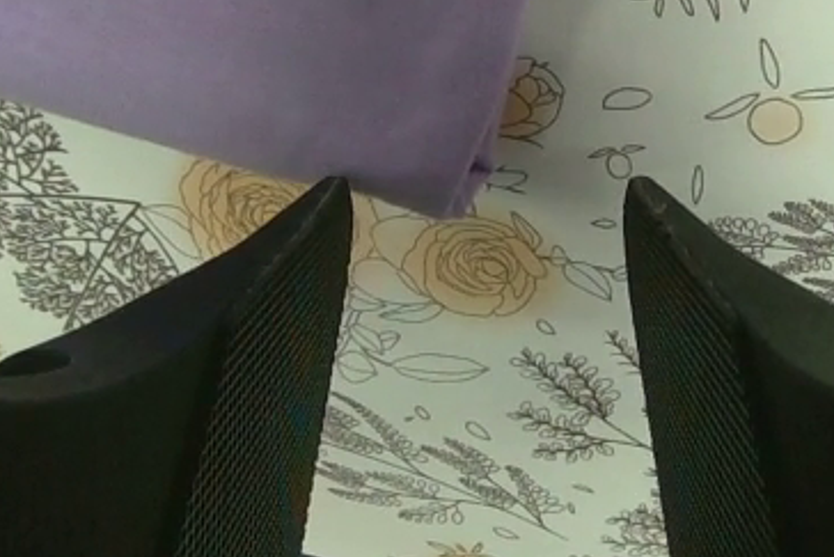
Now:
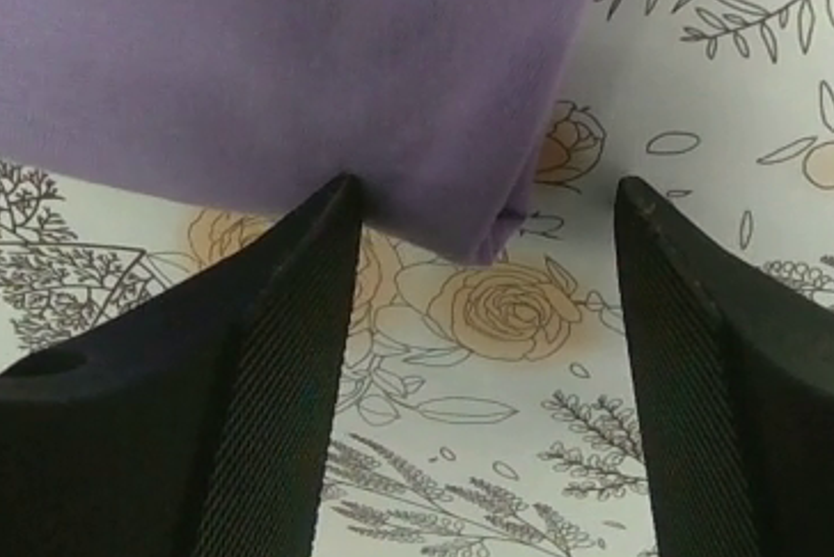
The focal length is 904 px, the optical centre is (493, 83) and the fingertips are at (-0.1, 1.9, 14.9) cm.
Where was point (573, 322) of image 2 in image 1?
[539, 277]
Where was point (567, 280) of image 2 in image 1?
[531, 235]
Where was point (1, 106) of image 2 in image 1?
[4, 43]
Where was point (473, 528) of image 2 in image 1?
[447, 491]
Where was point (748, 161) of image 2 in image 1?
[696, 117]
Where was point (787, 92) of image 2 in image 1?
[730, 49]
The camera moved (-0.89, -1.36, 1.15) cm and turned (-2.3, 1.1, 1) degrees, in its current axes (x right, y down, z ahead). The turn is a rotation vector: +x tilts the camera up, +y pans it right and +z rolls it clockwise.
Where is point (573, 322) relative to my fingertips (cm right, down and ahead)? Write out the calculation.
In image 1: (539, 277)
Lens distortion: small
Corrected for the turn = (539, 277) rotated by (2.3, -1.1, -1) degrees = (524, 239)
Disparity in y = 239 - 322 = -83 px
Pixels from centre = 239 - 83 = 156 px
Depth = (focal length × move down - pixels from centre × move ahead) / disparity = (904 × (-1.36) - 156 × 1.15) / (-83) = (-1229.44 - 179.4) / (-83) = -1408.84 / (-83) = 17.0 cm
Right of the camera = (x - centre x) × depth / focal length = (573 - 493) × 17.0 / 904 = 1.5 cm
Down from the camera = (y - centre y) × depth / focal length = (322 - 83) × 17.0 / 904 = 4.5 cm
From the fingertips = (right, down, depth) - fingertips = (1.5, 4.5, 17.0) - (-0.1, 1.9, 14.9) = (1.6, 2.6, 2.1) cm
Between the fingers? no
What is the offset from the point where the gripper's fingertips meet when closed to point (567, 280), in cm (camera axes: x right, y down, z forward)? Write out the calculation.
In image 1: (531, 235)
Lens distortion: small
Corrected for the turn = (531, 235) rotated by (2.3, -1.1, -1) degrees = (516, 197)
Disparity in y = 197 - 280 = -83 px
Pixels from centre = 197 - 83 = 114 px
Depth = (focal length × move down - pixels from centre × move ahead) / disparity = (904 × (-1.36) - 114 × 1.15) / (-83) = (-1229.44 - 131.1) / (-83) = -1360.54 / (-83) = 16.4 cm
Right of the camera = (x - centre x) × depth / focal length = (567 - 493) × 16.4 / 904 = 1.3 cm
Down from the camera = (y - centre y) × depth / focal length = (280 - 83) × 16.4 / 904 = 3.6 cm
From the fingertips = (right, down, depth) - fingertips = (1.3, 3.6, 16.4) - (-0.1, 1.9, 14.9) = (1.4, 1.7, 1.5) cm
Between the fingers? no
